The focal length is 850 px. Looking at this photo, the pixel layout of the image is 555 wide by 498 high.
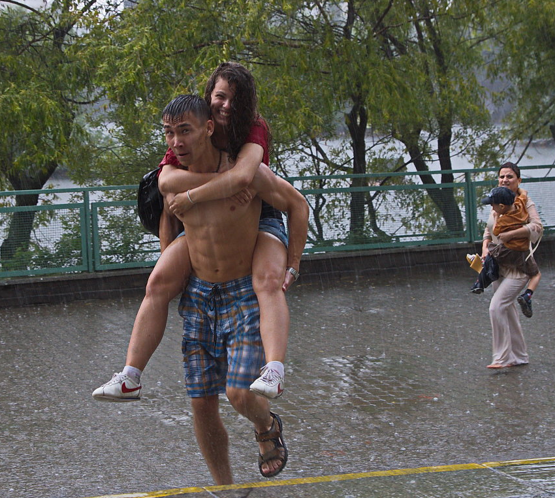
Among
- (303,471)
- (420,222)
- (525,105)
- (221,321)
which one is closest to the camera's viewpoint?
(221,321)

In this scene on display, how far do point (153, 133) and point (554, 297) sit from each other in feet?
22.6

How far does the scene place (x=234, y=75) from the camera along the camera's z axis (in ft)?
12.5

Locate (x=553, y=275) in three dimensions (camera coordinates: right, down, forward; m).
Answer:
(4.49, 0.44, 13.86)

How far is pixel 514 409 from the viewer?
6.15 m

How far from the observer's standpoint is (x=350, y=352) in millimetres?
8270

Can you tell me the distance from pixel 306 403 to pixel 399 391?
794 mm

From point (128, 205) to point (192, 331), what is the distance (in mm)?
9442

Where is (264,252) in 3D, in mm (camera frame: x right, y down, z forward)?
(-59, 18, 3916)

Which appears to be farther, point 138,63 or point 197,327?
point 138,63

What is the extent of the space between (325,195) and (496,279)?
6753 millimetres

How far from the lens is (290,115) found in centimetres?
1350

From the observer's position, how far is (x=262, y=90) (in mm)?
13159

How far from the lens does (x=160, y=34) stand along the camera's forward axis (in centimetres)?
1309

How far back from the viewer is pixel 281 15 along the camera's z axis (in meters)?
14.1

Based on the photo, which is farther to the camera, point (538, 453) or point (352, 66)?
point (352, 66)

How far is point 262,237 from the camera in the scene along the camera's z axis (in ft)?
13.0

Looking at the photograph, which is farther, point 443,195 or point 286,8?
point 443,195

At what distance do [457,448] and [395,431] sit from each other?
531mm

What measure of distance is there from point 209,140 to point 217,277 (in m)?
0.63

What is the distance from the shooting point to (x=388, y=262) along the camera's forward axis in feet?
48.1

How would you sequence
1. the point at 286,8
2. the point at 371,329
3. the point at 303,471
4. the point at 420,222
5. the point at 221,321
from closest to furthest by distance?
the point at 221,321 → the point at 303,471 → the point at 371,329 → the point at 286,8 → the point at 420,222

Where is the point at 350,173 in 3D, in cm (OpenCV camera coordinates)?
(132, -136, 1538)
